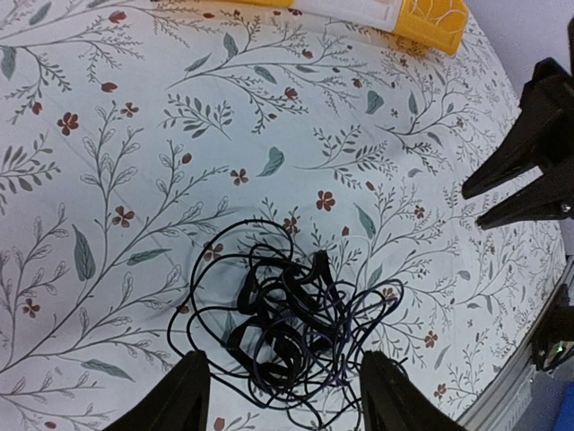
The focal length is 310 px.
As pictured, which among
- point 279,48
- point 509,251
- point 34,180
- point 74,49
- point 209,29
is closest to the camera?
point 34,180

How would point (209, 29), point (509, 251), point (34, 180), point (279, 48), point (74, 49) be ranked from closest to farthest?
1. point (34, 180)
2. point (74, 49)
3. point (209, 29)
4. point (279, 48)
5. point (509, 251)

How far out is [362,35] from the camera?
0.973 feet

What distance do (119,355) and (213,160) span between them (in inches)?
5.63

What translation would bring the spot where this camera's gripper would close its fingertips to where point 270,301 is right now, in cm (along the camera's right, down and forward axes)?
(-0.9, 0.7, 10.2)

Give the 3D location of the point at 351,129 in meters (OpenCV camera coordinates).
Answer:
(0.059, -0.071, 0.258)

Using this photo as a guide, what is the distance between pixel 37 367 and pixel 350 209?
0.836 feet

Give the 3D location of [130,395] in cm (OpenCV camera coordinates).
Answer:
(-9.7, 11.6, 15.2)

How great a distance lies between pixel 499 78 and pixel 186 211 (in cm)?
58.9

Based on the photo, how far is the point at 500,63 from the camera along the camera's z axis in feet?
1.541

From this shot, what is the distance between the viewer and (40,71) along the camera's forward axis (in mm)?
163

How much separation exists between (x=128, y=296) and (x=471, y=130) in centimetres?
41.9

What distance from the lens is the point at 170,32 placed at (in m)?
0.210

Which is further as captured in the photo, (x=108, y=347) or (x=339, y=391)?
(x=339, y=391)

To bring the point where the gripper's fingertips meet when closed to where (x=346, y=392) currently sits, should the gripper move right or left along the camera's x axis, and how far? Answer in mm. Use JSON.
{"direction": "right", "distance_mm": 48}

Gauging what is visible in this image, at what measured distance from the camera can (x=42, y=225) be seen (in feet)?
0.497

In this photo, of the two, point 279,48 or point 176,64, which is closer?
point 176,64

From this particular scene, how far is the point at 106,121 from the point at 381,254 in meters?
0.234

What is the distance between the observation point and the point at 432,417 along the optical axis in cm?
5.4

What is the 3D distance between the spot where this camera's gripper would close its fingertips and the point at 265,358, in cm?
10.8

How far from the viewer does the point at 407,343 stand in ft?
0.781

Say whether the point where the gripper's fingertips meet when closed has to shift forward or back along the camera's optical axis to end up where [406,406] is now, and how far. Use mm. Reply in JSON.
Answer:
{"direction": "back", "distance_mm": 34}

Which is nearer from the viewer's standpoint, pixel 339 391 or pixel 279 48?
pixel 339 391

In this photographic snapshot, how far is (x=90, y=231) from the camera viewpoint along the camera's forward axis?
16.4cm

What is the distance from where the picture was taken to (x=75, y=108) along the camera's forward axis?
172 millimetres

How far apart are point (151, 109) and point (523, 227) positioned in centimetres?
49.4

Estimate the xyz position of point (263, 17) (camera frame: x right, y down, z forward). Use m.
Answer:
(-0.020, -0.182, 0.248)
